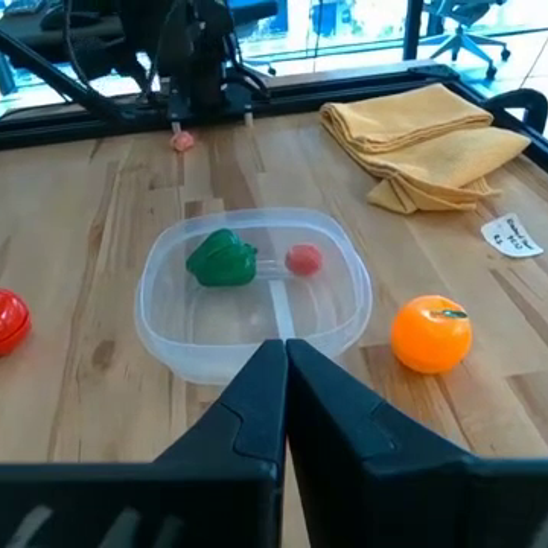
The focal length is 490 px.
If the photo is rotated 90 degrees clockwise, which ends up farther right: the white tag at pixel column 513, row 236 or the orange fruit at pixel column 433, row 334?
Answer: The white tag.
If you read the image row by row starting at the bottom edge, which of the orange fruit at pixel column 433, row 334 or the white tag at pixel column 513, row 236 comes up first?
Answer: The orange fruit.
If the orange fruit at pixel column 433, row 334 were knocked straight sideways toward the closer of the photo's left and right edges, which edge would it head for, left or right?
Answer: Right.
